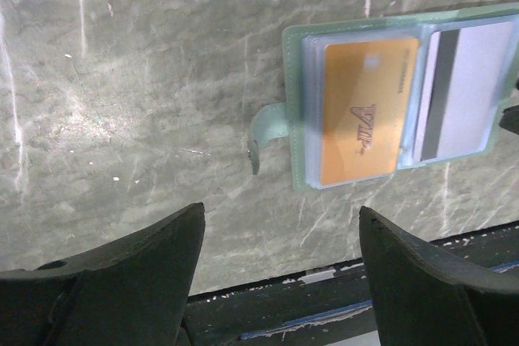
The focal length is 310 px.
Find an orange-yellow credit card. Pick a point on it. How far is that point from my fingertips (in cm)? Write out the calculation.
Where the fingertips would meet: at (281, 211), depth: about 14.9 cm
Orange-yellow credit card: at (367, 66), depth: about 16.6 cm
Forward = object depth - fingertip depth = 16.6 - 14.9 = 1.7 cm
Right of the fingertips: about 4.6 cm
Down from the fingertips: about -7.5 cm
Straight-line distance = sqrt(forward^2 + right^2 + down^2) = sqrt(1.7^2 + 4.6^2 + (-7.5)^2) = 9.0 cm
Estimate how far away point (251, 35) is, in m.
0.16
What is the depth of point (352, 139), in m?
0.19
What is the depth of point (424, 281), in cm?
7.4
